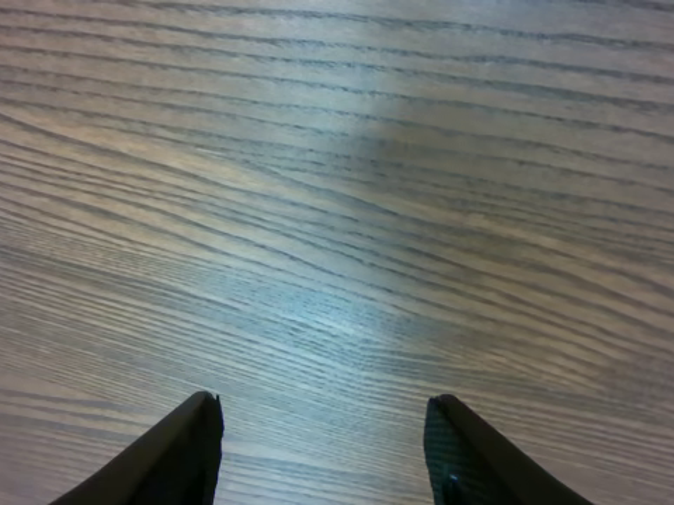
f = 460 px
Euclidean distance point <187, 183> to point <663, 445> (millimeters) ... 255
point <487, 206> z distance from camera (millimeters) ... 185
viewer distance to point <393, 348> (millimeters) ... 220
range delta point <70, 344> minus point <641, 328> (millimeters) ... 50
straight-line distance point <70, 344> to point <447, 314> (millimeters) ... 204
